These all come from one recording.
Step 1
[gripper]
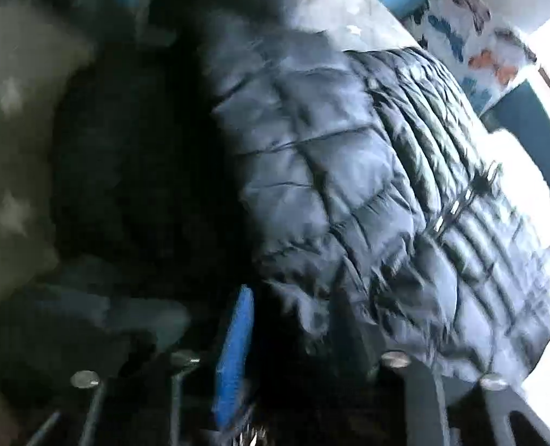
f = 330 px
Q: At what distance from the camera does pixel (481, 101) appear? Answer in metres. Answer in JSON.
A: {"estimate_m": 1.236}
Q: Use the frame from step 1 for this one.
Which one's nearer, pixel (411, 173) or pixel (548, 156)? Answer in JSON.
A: {"estimate": "pixel (411, 173)"}
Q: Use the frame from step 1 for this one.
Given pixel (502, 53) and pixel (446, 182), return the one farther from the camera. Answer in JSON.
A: {"estimate": "pixel (502, 53)"}
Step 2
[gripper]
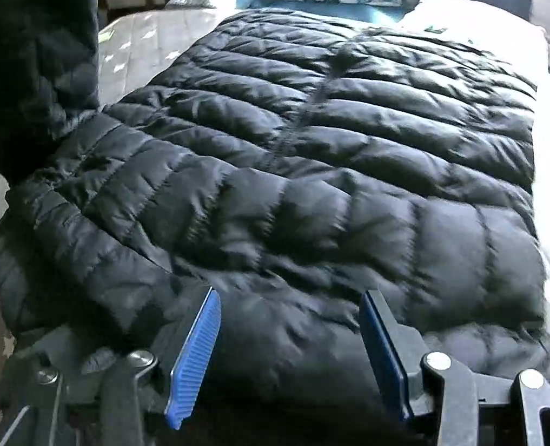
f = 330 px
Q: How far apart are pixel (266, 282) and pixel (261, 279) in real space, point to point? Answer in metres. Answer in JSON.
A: {"estimate_m": 0.004}
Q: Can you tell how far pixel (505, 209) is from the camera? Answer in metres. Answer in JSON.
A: {"estimate_m": 0.188}
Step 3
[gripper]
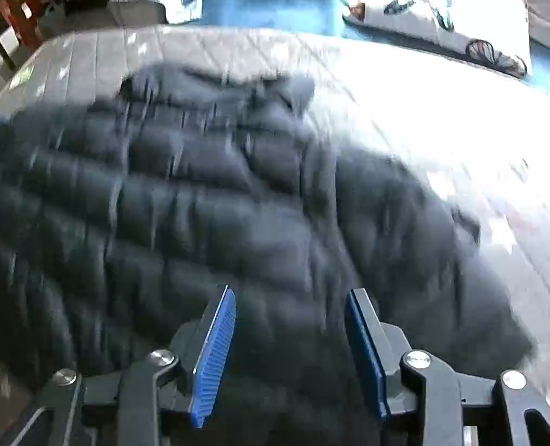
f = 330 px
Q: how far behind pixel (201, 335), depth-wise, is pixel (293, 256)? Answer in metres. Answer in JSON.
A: {"estimate_m": 0.066}
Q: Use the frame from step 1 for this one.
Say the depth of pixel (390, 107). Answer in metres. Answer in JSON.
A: {"estimate_m": 0.269}
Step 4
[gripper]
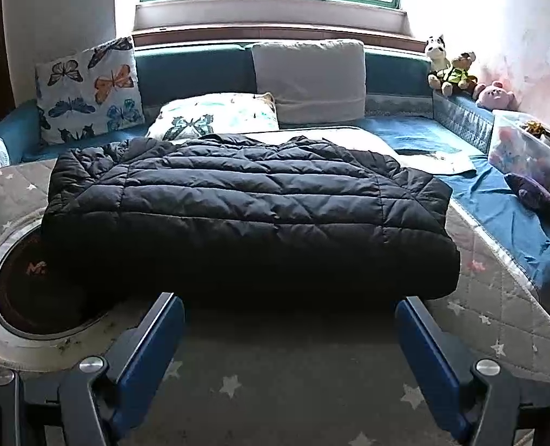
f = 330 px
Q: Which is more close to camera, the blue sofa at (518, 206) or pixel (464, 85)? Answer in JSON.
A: {"estimate": "blue sofa at (518, 206)"}
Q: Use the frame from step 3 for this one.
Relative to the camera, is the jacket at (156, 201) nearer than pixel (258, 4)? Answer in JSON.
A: {"estimate": true}
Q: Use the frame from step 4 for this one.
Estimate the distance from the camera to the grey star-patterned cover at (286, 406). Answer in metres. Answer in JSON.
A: {"estimate_m": 0.225}
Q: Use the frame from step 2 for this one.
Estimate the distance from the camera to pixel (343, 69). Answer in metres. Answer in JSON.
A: {"estimate_m": 0.322}
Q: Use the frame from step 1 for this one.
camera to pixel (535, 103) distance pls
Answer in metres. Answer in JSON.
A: {"estimate_m": 1.097}
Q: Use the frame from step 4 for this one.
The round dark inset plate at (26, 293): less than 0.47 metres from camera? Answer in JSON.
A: {"estimate": true}
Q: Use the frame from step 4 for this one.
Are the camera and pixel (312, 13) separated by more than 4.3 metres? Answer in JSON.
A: {"estimate": false}
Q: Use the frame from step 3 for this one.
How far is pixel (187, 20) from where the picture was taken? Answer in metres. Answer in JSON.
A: {"estimate_m": 0.993}
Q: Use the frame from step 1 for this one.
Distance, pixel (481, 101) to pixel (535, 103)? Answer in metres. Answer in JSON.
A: {"estimate_m": 0.279}
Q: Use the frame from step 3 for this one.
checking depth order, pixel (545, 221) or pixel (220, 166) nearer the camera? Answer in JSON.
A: {"estimate": "pixel (220, 166)"}
